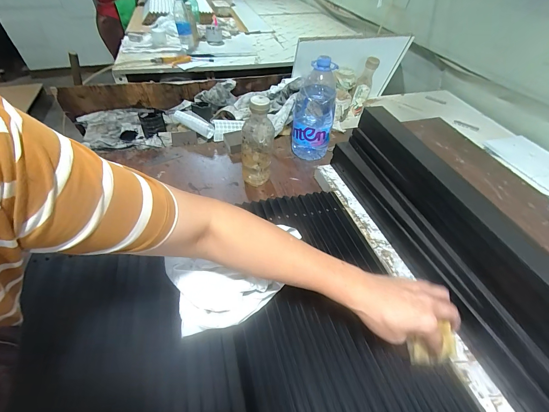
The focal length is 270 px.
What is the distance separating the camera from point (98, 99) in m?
0.835

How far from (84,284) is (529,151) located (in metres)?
1.159

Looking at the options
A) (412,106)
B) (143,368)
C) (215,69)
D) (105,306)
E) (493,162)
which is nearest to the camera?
(143,368)

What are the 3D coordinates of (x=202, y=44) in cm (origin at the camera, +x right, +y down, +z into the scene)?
(-36.5, -82.3, 135.4)

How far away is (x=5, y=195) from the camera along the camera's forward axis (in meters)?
0.163

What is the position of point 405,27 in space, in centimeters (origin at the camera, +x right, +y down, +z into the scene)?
(56.2, -76.8, 114.0)

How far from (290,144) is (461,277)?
542 mm

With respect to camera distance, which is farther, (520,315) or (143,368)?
(143,368)

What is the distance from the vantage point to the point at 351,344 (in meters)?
0.372

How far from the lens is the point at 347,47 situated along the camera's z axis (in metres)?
0.792

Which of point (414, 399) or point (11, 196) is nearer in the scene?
point (11, 196)

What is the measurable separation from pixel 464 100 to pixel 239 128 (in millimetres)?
904

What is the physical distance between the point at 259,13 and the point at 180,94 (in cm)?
152.2

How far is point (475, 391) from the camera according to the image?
0.346 m

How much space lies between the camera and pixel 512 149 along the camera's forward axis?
80.8 cm

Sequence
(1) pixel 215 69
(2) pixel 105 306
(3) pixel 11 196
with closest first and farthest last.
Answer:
(3) pixel 11 196 < (2) pixel 105 306 < (1) pixel 215 69

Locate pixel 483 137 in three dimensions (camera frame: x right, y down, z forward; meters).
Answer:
(0.675, -0.219, 0.856)

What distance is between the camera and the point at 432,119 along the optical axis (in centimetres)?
89.4

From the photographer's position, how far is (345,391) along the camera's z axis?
0.335 meters

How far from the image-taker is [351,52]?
2.643ft

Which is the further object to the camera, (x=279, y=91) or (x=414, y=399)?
(x=279, y=91)

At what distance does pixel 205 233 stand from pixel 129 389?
24.3 centimetres

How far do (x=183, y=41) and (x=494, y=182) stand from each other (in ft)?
4.525
